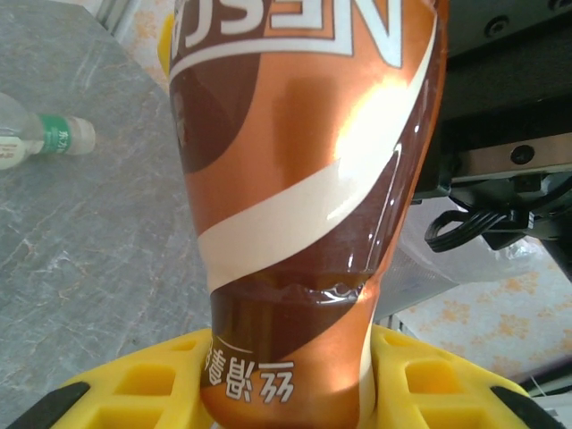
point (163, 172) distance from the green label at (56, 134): 6.1 inches.
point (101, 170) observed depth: 16.4 inches.
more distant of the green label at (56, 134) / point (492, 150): The green label at (56, 134).
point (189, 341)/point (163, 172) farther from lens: Point (163, 172).
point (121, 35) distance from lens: 26.0 inches.
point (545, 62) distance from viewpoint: 3.8 inches.
